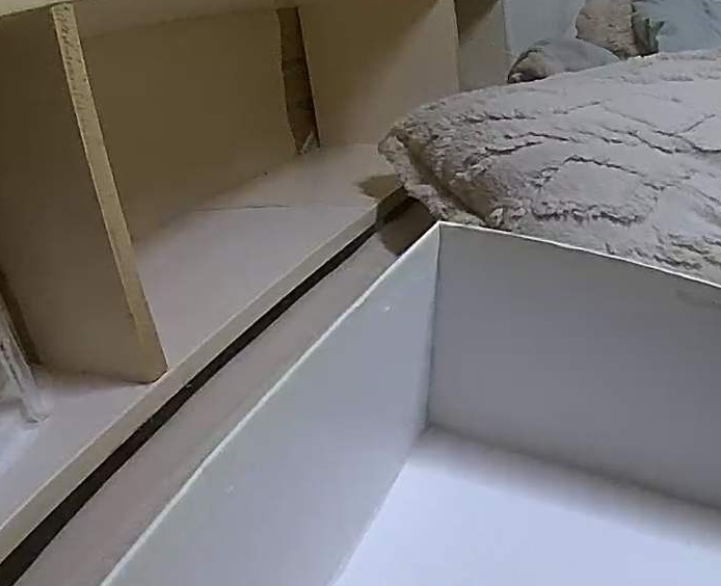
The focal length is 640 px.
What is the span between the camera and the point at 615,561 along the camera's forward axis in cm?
24.9

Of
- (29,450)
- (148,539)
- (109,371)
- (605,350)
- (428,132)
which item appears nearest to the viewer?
(148,539)

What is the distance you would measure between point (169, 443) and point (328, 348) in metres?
0.229

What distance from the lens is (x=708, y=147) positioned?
1.729ft

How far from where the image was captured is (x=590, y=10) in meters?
0.863

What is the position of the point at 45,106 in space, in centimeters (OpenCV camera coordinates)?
(-17.4, -11.7, 32.6)

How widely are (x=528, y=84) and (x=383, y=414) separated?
1.589 feet

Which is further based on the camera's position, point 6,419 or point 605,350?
point 6,419

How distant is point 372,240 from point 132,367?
32.6 centimetres

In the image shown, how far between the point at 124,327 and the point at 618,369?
28.5 cm

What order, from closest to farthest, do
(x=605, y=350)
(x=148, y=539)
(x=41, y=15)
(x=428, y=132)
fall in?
(x=148, y=539), (x=605, y=350), (x=41, y=15), (x=428, y=132)

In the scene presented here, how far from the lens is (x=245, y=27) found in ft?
2.789

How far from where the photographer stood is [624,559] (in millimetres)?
249

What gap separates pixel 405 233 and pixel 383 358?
42.6cm

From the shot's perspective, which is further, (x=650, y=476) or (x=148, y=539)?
(x=650, y=476)

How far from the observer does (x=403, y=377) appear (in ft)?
0.911

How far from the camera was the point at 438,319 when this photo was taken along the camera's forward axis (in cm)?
30.5

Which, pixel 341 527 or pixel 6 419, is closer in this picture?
pixel 341 527

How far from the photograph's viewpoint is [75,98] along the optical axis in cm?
31.9

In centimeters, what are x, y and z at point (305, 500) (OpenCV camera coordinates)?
(-1.8, 6.8, 20.2)

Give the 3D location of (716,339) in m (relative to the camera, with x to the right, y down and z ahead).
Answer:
(0.154, 0.012, 0.249)

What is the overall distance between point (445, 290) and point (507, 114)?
1.061ft

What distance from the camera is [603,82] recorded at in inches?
24.71
